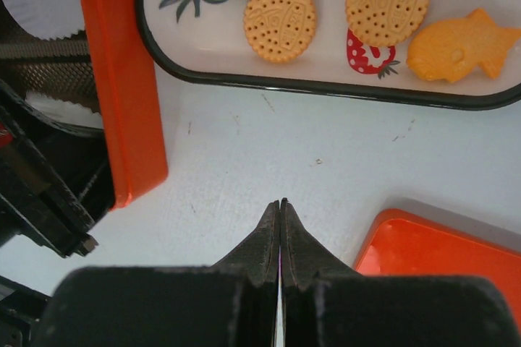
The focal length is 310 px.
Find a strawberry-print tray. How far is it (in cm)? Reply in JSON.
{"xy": [192, 32], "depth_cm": 22.1}
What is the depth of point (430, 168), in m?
0.222
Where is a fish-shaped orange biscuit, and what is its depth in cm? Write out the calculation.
Pixel: (460, 43)
Edges: (462, 18), (467, 74)
Apparent size = √((467 - 462)² + (74 - 18)²) = 56 px
Actual size ≈ 3.2 cm
Depth = focal length × actual size / apparent size = 310 × 3.2 / 56 = 17.7 cm
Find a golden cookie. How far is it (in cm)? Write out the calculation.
Pixel: (279, 19)
Edges: (245, 31), (314, 31)
Apparent size = 314 - 245 = 69 px
Actual size ≈ 4.6 cm
Depth = focal length × actual size / apparent size = 310 × 4.6 / 69 = 20.7 cm
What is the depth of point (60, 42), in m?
0.238
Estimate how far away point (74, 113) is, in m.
0.255
